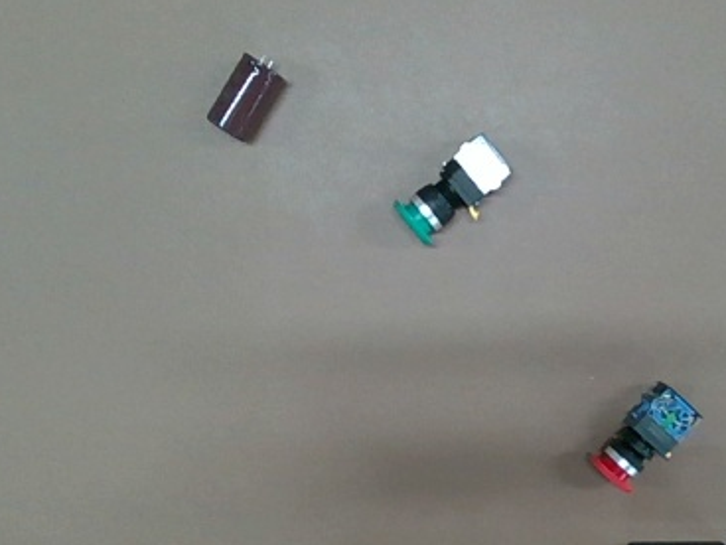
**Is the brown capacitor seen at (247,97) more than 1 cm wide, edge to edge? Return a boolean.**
true

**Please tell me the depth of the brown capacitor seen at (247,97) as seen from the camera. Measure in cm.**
about 50.1 cm

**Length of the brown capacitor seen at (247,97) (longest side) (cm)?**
about 5.3 cm

